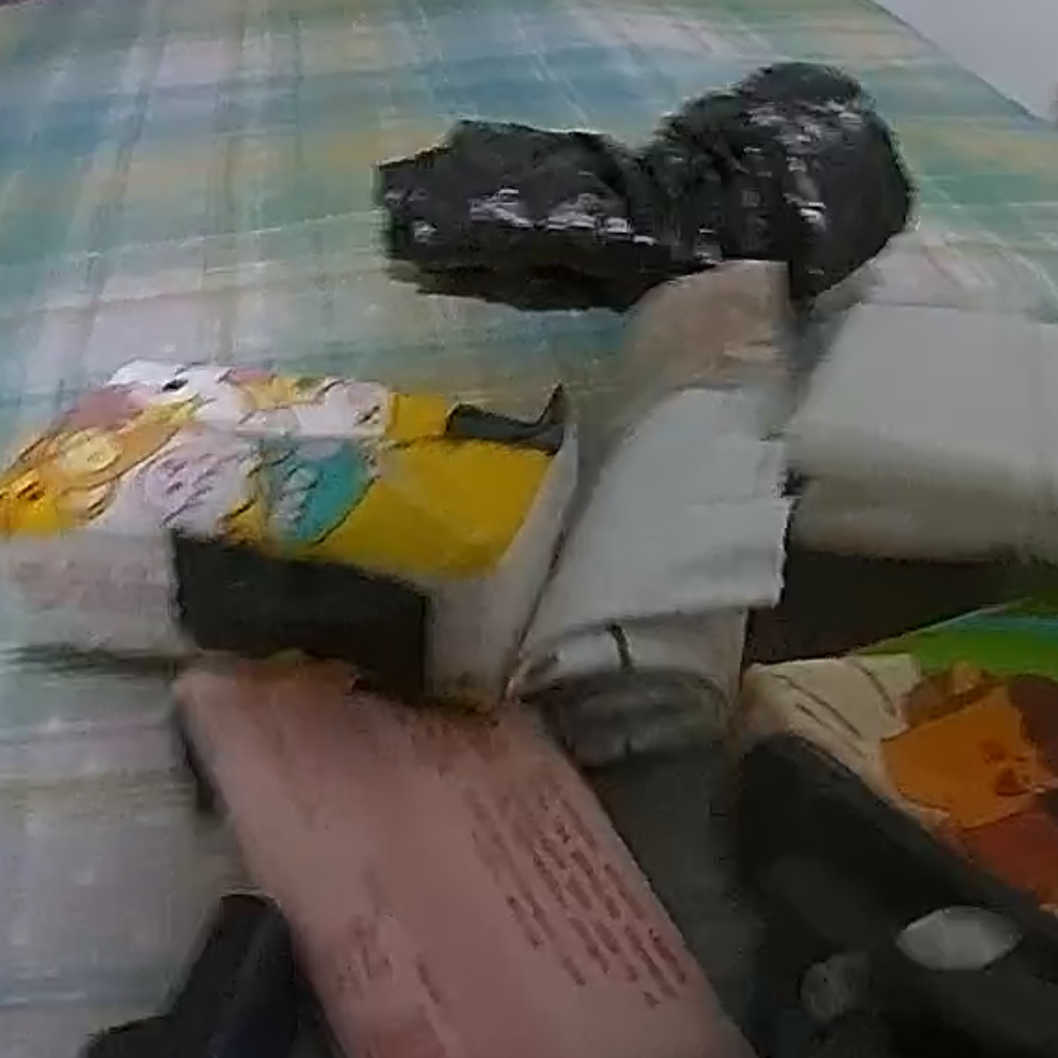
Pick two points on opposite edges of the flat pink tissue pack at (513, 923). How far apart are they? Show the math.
Real size ≈ 3.8 cm
Edge pixels: (324, 1023), (633, 860)
Apparent size = √((633 - 324)² + (1023 - 860)²) = 349 px
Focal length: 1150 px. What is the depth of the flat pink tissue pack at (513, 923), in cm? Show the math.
Depth = focal length × real size / apparent size = 1150 × 3.8 / 349 = 12.5 cm
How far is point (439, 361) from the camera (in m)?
0.210
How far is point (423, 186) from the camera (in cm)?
21.6
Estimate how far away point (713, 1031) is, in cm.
11.1
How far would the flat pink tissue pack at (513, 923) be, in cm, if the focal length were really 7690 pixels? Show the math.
Depth = focal length × real size / apparent size = 7690 × 3.8 / 349 = 83.7 cm
